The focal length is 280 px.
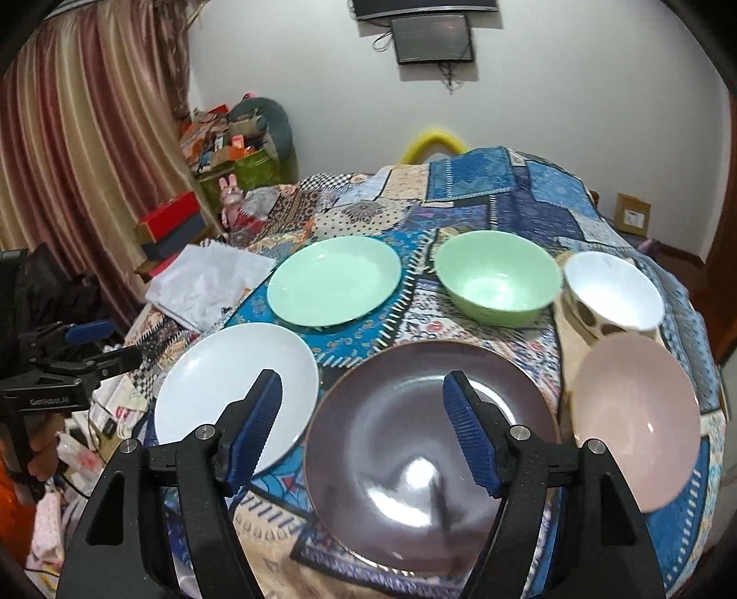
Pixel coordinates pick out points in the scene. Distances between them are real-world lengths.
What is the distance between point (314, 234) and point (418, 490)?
0.616 m

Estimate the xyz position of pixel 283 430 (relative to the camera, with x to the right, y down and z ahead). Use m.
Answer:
(-0.068, 0.109, 0.229)

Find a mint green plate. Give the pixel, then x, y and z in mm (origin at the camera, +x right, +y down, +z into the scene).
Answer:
[333,278], at (-37, -38, 396)

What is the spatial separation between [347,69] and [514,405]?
68.11 inches

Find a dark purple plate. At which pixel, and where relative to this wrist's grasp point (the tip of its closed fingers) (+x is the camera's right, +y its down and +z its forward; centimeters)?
(428, 452), offset (5.1, 7.5, 6.5)

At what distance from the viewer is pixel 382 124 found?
1.377 m

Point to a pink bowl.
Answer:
(635, 414)

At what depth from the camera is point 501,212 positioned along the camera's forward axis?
21.69 inches

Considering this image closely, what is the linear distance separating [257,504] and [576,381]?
0.262m

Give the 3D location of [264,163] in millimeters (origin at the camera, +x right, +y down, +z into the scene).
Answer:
(-581, -862, 1496)

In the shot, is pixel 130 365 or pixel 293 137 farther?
pixel 293 137

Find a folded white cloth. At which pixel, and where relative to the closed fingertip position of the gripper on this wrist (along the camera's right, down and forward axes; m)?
(207, 281), offset (-0.441, -0.108, 0.607)

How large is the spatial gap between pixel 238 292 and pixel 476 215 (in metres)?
0.609

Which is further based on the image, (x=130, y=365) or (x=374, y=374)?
(x=374, y=374)

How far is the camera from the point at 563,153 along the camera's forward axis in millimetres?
1078

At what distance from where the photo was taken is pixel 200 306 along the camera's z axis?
0.699 m

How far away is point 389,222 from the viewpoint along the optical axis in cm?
63.1

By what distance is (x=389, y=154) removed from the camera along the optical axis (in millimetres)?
1494

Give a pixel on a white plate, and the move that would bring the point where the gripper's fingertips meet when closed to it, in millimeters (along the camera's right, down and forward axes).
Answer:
[235,377], offset (-139, 42, 156)

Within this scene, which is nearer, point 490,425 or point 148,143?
point 490,425

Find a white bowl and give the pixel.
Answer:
(615, 287)

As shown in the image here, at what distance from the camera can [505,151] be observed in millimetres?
655

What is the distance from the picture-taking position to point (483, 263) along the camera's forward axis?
0.332 m
